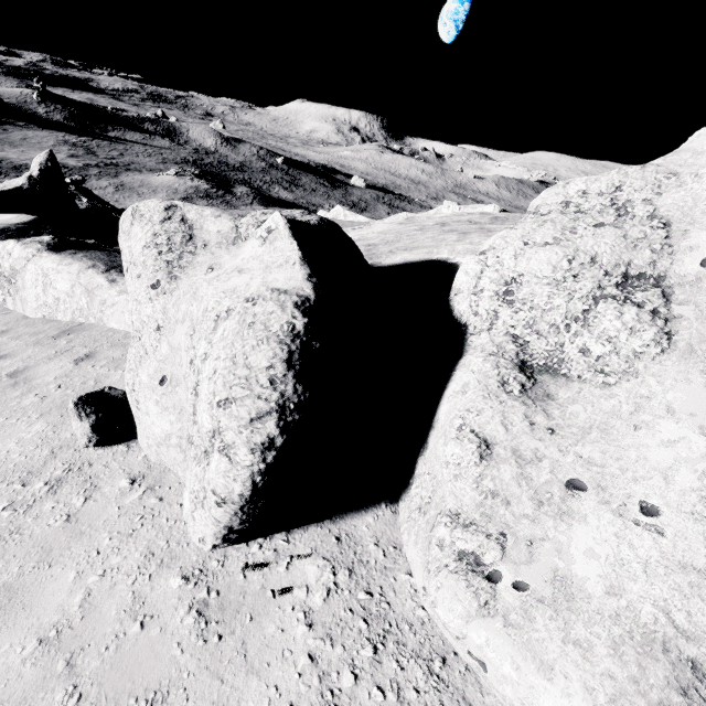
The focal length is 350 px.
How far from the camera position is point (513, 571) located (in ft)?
5.59

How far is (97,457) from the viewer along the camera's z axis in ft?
12.1

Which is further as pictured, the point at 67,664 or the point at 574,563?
the point at 67,664

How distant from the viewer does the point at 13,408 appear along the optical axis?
509cm

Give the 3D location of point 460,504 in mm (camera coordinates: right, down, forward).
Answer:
(611, 862, 2006)

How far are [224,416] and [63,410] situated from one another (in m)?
4.17

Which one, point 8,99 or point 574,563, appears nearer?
point 574,563

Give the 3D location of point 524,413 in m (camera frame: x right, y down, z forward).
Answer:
(1.10, 0.38, 2.26)

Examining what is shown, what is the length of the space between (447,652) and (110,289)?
10204 mm

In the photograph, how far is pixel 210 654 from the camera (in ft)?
6.27

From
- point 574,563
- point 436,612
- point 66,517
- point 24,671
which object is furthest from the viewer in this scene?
point 66,517

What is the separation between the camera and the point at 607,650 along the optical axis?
55.4 inches

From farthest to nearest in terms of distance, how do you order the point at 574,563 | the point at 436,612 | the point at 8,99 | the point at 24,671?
the point at 8,99, the point at 24,671, the point at 436,612, the point at 574,563

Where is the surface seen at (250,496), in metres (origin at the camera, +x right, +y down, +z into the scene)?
(-0.62, 0.87, 2.14)

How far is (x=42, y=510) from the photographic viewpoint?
3090 millimetres

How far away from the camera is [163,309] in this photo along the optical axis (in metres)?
2.96

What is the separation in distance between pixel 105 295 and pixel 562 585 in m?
10.5

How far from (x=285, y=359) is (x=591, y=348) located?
2.03 metres

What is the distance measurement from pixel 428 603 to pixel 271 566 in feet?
3.36

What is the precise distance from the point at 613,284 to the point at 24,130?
9537 centimetres

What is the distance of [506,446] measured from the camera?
2113mm

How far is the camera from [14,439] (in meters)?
4.27

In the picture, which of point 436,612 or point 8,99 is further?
point 8,99
